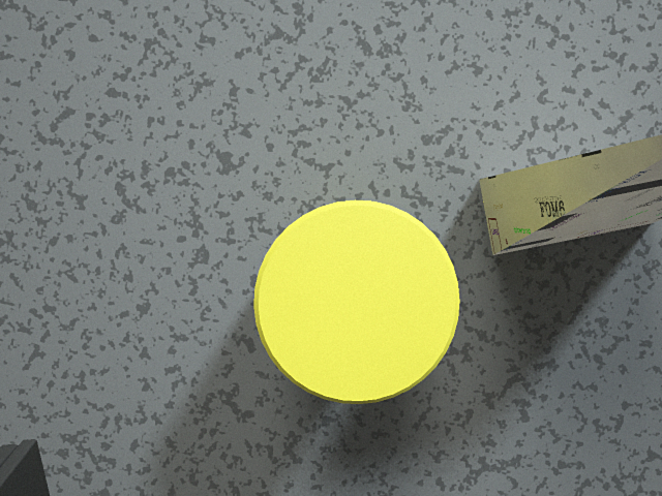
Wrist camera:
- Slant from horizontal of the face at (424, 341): 0 degrees
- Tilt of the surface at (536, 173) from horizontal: 90 degrees
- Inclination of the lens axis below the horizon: 86 degrees
